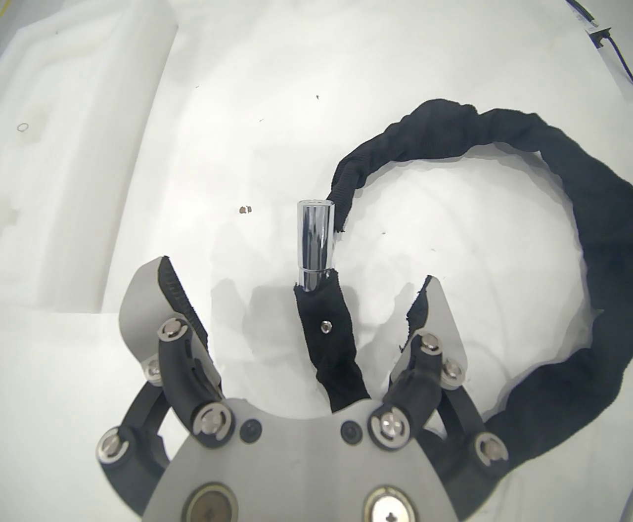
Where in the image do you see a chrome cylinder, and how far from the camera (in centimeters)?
(317, 241), 11.6 centimeters

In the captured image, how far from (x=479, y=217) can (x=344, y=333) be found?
11.1 cm

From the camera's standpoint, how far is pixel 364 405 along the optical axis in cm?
6.3

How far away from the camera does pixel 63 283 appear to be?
149mm

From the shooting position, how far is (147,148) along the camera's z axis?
0.199 meters

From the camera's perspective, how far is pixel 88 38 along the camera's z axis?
7.96 inches

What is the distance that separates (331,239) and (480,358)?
0.107 metres

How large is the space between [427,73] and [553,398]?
0.220 m

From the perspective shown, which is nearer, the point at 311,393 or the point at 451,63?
the point at 311,393

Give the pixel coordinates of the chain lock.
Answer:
[584,196]

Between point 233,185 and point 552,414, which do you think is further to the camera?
point 233,185

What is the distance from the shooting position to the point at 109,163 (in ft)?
0.577

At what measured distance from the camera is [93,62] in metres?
0.189

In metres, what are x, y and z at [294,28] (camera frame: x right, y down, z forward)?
(-0.007, -0.211, 0.199)

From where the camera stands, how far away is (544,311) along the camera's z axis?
0.411 ft

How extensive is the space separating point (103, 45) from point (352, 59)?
0.224m

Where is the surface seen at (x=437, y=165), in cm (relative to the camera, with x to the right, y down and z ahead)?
(8.9, -6.6, 15.3)

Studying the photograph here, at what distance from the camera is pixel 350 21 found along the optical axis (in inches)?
7.48
